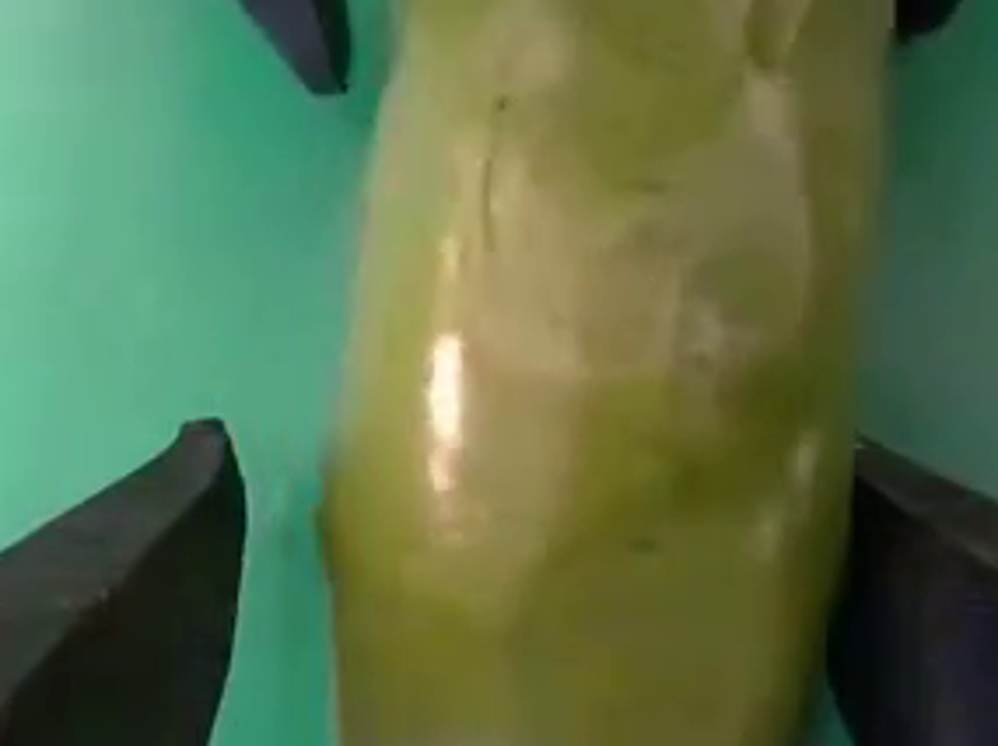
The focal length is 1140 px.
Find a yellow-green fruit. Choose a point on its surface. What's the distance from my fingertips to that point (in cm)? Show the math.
Where the fingertips would meet: pixel (521, 477), depth: about 11.0 cm
Yellow-green fruit: pixel (590, 464), depth: about 7.9 cm
Ahead = object depth - fingertip depth = 7.9 - 11.0 = -3.1 cm
Right of the fingertips: about 0.2 cm
Down from the fingertips: about -0.6 cm
Distance = sqrt(ahead^2 + right^2 + down^2) = sqrt((-3.1)^2 + 0.2^2 + (-0.6)^2) = 3.2 cm
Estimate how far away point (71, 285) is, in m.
0.12
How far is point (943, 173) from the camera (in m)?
0.10
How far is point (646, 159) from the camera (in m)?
0.08
